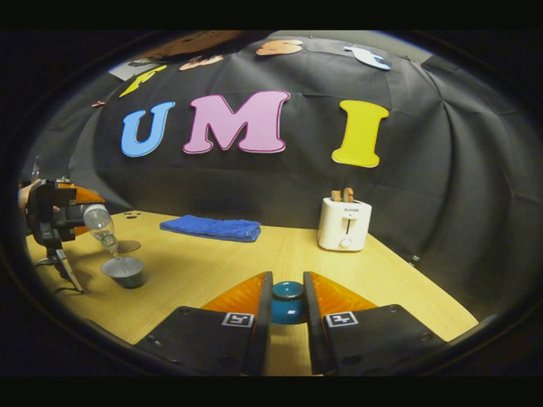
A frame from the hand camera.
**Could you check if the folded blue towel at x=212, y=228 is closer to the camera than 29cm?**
No.

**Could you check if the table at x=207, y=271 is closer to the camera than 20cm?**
No.

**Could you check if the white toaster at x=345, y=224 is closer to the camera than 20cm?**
No.

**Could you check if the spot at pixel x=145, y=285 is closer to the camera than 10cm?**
No.

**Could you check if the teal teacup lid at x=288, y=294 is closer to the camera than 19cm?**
Yes.

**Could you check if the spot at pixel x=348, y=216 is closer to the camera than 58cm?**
Yes.

